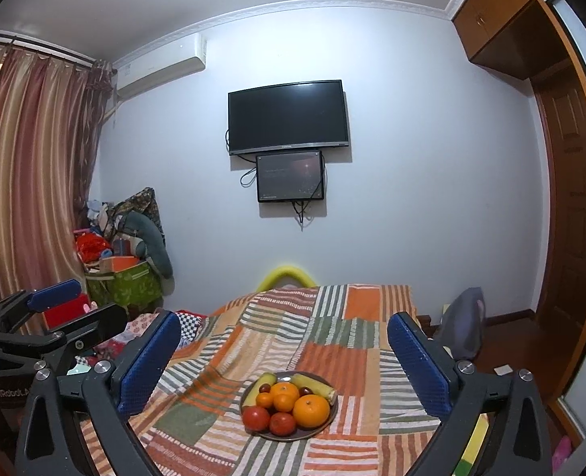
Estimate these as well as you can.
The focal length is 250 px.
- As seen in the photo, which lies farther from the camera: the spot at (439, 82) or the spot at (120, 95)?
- the spot at (120, 95)
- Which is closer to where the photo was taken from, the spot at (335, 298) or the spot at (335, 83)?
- the spot at (335, 298)
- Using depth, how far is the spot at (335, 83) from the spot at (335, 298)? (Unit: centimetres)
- 124 centimeters
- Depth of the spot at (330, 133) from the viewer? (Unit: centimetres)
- 135 centimeters
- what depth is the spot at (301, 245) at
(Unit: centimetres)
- 155 centimeters
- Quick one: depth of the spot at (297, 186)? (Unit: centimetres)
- 141 centimeters
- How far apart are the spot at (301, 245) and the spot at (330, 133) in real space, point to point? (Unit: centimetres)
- 71 centimeters
